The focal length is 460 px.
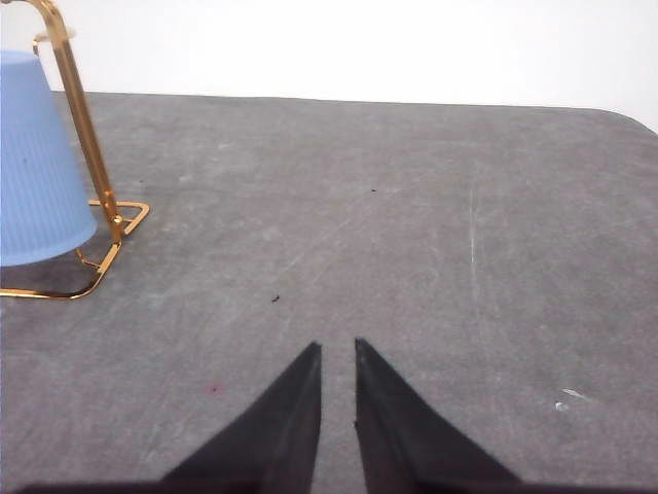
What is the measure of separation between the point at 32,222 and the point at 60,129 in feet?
0.19

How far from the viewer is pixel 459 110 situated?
67.1 cm

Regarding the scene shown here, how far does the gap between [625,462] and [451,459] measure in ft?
0.68

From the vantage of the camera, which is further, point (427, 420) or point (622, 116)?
point (622, 116)

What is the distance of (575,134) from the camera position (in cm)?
60.1

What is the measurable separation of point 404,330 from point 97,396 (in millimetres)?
177

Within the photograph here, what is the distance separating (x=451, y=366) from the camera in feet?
0.89

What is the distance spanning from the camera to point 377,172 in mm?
488

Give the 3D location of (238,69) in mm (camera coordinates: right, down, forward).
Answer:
(-144, -255, 674)

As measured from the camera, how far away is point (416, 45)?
25.48 inches

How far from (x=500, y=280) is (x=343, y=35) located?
45.1 centimetres

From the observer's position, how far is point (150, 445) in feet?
0.73

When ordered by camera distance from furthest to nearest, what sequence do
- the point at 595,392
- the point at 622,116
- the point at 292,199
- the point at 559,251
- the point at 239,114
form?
the point at 622,116, the point at 239,114, the point at 292,199, the point at 559,251, the point at 595,392

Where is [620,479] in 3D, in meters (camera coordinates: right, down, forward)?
(0.132, 0.109, 0.217)

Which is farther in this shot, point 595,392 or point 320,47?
point 320,47

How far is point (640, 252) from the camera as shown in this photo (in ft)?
1.23

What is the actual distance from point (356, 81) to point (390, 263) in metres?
0.41

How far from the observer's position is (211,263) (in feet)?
1.13

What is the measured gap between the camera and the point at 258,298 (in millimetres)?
314

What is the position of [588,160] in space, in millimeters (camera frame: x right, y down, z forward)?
(283, -97, 529)

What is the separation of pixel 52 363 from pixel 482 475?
0.27 m

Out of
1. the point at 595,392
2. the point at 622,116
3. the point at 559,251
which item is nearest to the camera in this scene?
the point at 595,392

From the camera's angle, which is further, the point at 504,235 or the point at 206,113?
the point at 206,113
